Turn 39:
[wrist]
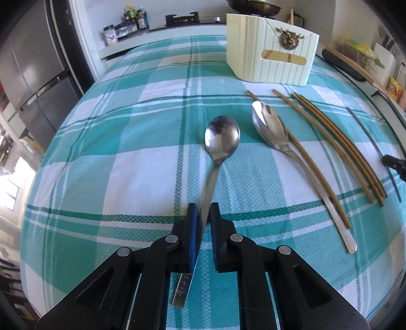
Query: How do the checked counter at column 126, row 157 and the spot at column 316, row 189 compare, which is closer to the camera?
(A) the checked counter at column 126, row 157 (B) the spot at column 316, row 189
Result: B
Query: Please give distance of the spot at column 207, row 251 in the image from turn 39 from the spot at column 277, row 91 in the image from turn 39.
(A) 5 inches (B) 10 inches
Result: B
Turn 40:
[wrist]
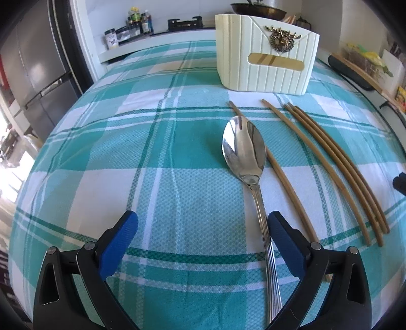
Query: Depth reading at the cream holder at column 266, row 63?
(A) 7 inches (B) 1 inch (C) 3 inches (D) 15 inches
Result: A
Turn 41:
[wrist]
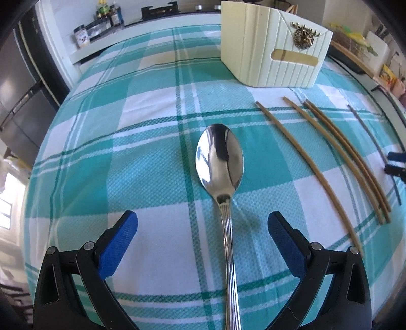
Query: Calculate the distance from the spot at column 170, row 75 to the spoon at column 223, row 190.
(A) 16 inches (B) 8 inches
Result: B
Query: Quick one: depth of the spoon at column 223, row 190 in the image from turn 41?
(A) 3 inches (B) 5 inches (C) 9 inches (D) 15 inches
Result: B
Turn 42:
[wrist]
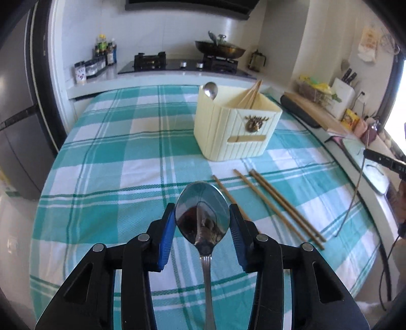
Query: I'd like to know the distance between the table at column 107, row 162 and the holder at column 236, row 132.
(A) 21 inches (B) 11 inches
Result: B
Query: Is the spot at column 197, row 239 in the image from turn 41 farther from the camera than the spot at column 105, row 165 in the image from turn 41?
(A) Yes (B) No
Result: B
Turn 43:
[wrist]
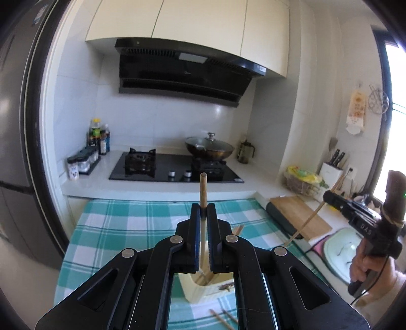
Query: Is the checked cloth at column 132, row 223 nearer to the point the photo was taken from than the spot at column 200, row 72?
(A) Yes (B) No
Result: A
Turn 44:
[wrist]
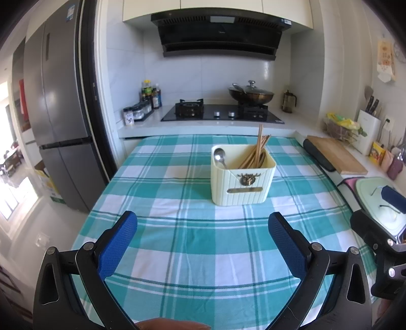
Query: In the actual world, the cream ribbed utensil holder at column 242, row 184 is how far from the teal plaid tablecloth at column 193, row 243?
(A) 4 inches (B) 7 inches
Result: B
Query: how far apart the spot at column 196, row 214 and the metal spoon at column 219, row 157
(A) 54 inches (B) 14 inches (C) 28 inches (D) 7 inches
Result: D
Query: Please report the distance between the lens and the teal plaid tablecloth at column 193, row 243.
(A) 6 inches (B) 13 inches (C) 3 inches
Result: B
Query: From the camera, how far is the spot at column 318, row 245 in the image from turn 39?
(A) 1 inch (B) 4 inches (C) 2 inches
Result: B
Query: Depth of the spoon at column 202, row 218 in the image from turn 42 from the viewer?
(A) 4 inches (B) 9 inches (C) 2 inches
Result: A
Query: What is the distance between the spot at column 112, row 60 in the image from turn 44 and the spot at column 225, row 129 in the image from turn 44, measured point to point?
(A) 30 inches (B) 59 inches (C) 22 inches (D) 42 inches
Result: A
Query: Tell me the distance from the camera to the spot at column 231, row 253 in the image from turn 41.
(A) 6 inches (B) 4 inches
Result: B
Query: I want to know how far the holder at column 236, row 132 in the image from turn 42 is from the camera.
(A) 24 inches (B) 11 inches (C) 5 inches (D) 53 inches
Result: B
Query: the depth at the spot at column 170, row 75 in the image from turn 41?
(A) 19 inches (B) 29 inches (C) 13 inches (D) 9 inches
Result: D
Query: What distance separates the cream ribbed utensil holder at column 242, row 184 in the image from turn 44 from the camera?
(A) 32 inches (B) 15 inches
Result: B
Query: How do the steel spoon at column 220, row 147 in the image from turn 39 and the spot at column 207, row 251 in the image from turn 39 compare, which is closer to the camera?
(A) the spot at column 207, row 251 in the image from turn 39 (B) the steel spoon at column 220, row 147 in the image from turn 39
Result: A
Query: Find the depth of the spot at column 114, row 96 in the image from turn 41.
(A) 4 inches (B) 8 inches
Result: B
